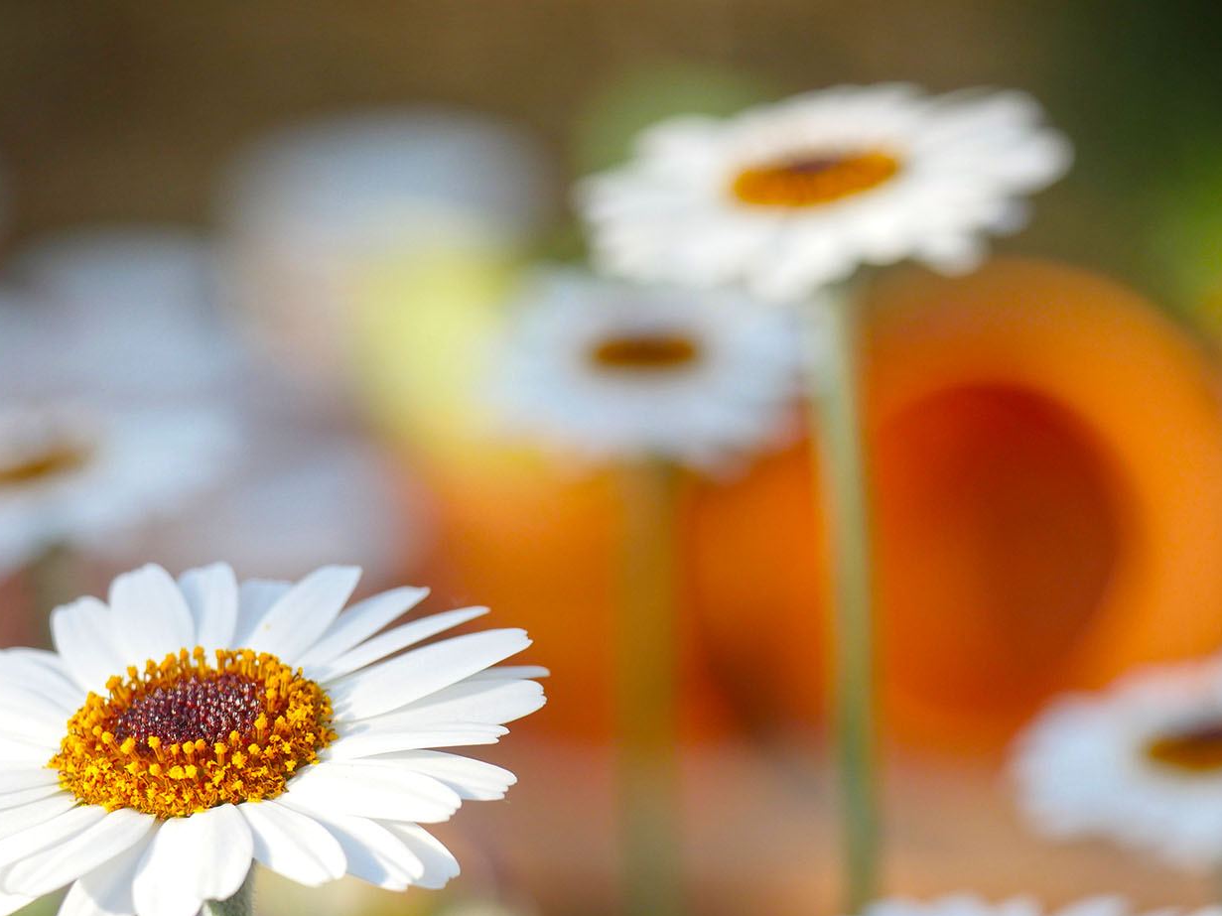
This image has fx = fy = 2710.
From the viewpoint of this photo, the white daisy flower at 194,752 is 20 cm away.
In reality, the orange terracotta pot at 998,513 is 10 cm wide.
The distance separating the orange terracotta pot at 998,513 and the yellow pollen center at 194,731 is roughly 30 cm.
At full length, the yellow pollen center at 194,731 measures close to 2 cm.
